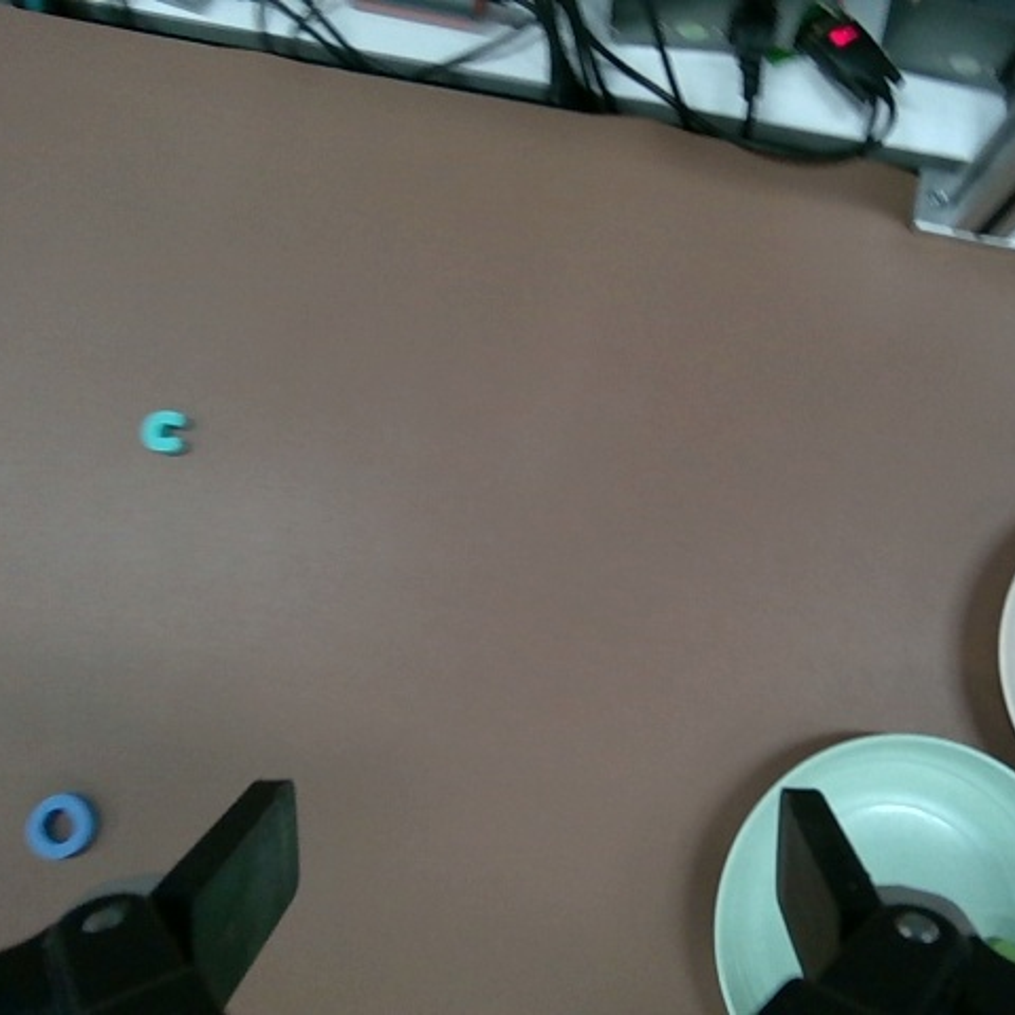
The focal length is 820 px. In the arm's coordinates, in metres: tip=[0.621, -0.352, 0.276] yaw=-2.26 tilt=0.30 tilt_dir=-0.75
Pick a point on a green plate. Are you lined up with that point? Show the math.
Green plate: at (937, 819)
Spot straight below the gripper: (565, 745)
Error right in the picture ≈ 0.193 m
Error up in the picture ≈ -0.041 m
Picture right, in the arm's axes = (cos(yaw), sin(yaw)) = (cos(-2.26), sin(-2.26)) = (-0.636, -0.772)
Picture up, in the arm's axes = (-sin(yaw), cos(yaw)) = (0.772, -0.636)
Move = error right × picture right + error up × picture up = 0.193 × (-0.636, -0.772) + (-0.041) × (0.772, -0.636) = (-0.154, -0.123) m
Target = tip + move = (0.621, -0.352) + (-0.154, -0.123) = (0.467, -0.475) m
Length of the move = √((-0.154)² + (-0.123)²) = 0.197 m
Lined up (within 0.02 m)? 0.197 ≥ 0.02, so no
